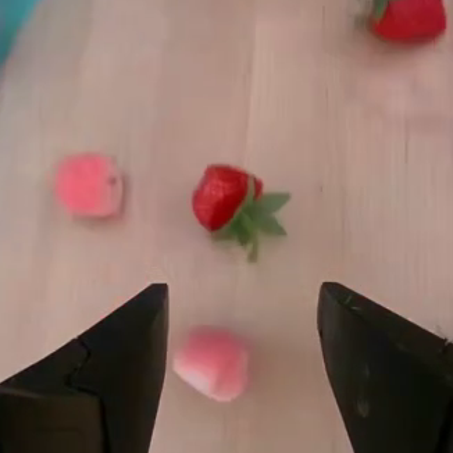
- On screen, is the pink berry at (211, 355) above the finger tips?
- No.
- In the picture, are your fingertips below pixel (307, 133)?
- Yes.
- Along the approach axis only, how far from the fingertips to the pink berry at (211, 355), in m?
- 0.053 m ahead.
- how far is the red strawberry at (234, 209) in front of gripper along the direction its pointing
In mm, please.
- About 83 mm.
